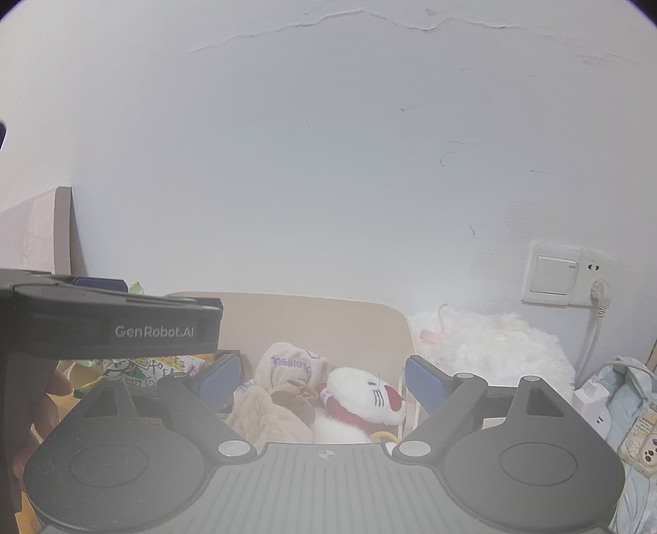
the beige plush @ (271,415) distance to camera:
17.4 cm.
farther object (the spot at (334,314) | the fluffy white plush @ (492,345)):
The spot at (334,314).
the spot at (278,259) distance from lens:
40.3 cm.
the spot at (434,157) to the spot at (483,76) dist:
12.9 cm.
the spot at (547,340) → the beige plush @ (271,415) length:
21.7 cm.
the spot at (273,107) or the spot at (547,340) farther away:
The spot at (273,107).
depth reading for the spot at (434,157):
31.9 cm.
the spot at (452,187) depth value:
32.8 cm.
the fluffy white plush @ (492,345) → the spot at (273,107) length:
35.0 cm.
